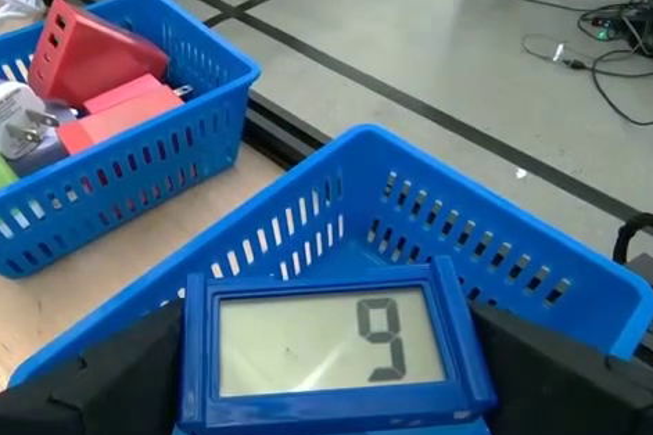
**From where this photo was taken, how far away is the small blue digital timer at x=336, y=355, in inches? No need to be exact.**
4 inches.

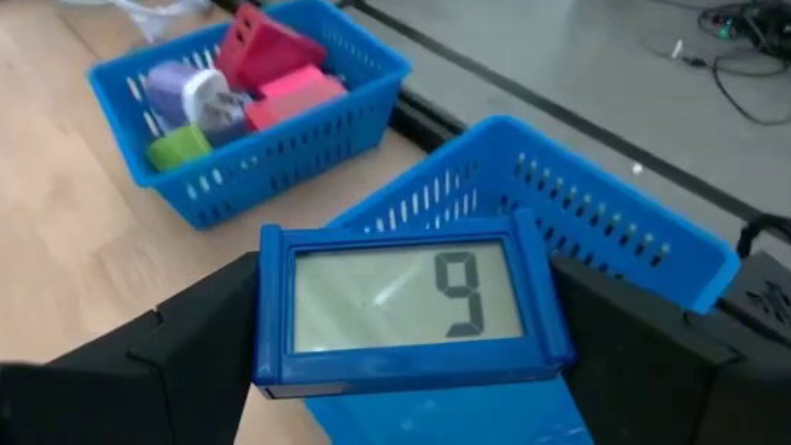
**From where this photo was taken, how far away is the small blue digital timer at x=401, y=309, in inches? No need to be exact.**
4 inches.

